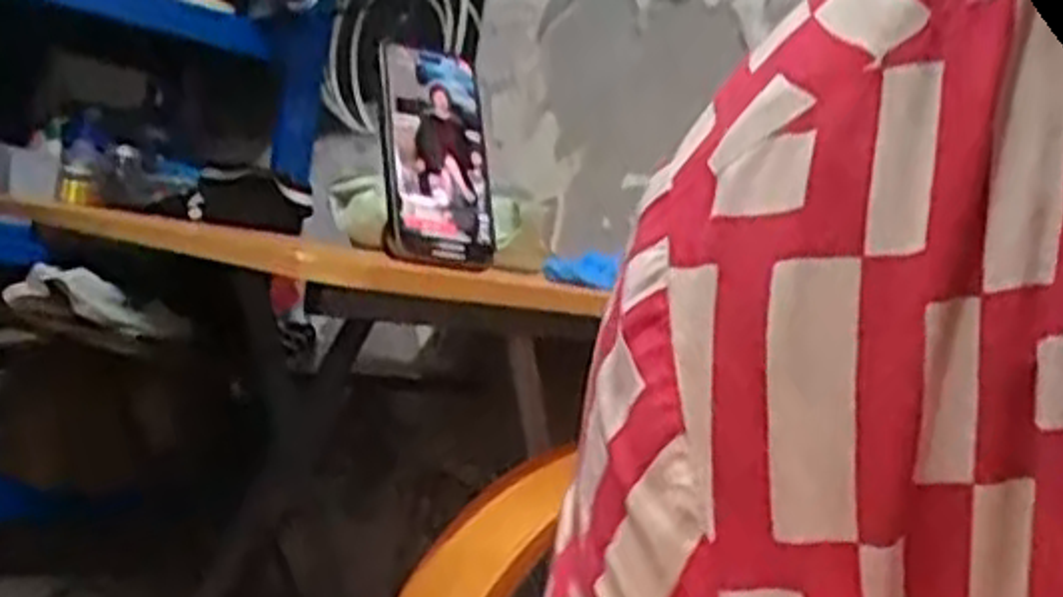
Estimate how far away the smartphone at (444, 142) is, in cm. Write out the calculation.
Edge pixels: (430, 50), (440, 265)
Real size across the line of sight ≈ 14.6 cm
Apparent size = √((440 - 430)² + (265 - 50)²) = 215 px
Focal length ≈ 1130 px
Distance = focal length × real size / apparent size = 1130 × 14.6 / 215 = 76.7 cm
